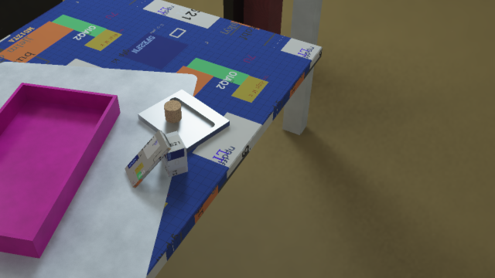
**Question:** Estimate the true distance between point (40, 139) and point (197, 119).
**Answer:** 29.1 cm

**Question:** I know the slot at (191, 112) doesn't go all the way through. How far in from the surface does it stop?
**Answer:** 0.9 cm

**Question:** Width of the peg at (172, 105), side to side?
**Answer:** 3.2 cm

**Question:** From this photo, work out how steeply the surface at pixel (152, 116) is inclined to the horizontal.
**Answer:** 0°

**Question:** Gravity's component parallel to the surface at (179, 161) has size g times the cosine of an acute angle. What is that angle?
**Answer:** 0°

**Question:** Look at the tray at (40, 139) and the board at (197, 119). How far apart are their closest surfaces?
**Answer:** 4.0 cm

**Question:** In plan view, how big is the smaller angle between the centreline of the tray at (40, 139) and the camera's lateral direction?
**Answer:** 80°

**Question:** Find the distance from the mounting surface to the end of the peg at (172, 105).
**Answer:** 3.0 cm

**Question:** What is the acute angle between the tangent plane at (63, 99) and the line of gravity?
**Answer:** 0°

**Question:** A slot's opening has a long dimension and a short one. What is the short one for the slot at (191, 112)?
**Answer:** 2.1 cm

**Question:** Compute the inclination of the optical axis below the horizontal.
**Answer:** 43°

